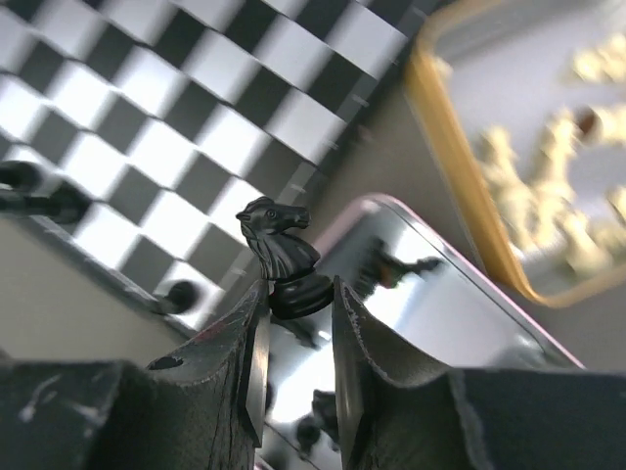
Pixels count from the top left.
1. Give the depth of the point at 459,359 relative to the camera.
0.281m
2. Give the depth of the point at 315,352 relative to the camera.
0.283m
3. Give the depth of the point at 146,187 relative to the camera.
0.268m
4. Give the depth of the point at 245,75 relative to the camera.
0.262m
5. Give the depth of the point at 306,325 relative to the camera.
0.277m
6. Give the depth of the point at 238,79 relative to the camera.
0.262m
